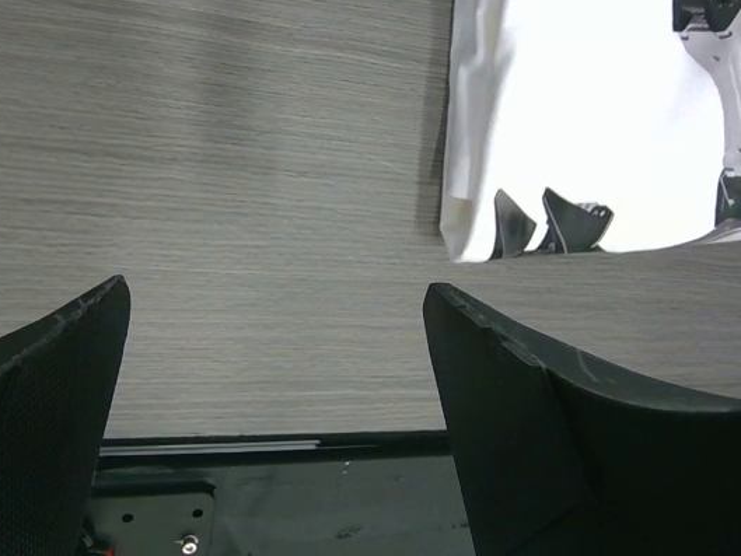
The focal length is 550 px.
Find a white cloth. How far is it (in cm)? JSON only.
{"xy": [580, 97], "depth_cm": 28.2}
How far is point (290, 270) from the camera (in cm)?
30.3
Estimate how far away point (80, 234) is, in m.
0.27
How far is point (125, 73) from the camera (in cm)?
25.4
